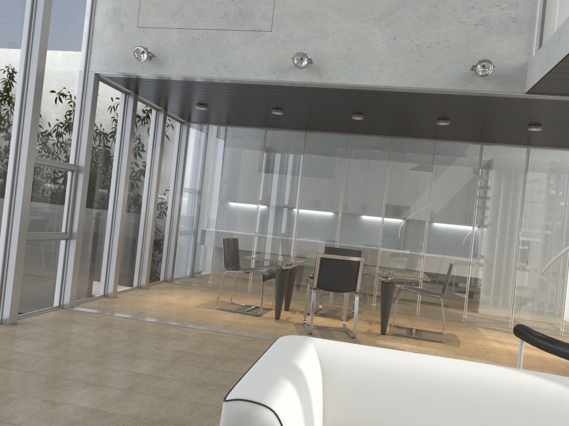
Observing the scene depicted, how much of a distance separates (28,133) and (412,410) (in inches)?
167

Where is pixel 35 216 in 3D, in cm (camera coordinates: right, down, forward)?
(-253, 3, 502)

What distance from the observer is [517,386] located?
81.7 inches

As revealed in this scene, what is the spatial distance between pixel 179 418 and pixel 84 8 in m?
4.58

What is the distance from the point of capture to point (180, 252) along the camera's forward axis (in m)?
8.24

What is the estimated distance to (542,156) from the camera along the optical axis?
721 cm

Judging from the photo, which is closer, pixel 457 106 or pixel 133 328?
pixel 133 328

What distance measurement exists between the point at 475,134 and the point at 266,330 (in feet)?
12.9

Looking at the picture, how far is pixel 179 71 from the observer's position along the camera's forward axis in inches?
211

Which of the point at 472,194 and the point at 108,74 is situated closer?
the point at 108,74

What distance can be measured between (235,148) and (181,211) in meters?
1.39

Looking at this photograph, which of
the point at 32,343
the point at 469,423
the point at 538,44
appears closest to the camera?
the point at 469,423

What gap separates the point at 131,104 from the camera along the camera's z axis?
6.46m

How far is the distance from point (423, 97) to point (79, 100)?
149 inches

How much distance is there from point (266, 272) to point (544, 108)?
3778mm

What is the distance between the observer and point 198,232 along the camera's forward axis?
817 cm

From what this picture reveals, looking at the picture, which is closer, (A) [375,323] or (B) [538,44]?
(B) [538,44]

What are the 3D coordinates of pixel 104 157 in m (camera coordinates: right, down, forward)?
(-2.24, -0.70, 6.14)

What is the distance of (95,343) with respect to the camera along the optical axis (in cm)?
435

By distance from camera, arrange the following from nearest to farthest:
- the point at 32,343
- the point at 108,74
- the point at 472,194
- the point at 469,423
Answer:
the point at 469,423 → the point at 32,343 → the point at 108,74 → the point at 472,194

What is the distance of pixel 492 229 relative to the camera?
7297 mm

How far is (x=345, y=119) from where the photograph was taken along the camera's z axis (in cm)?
670

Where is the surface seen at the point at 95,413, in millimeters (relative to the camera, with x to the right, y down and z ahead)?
(-1126, 1195, 2932)
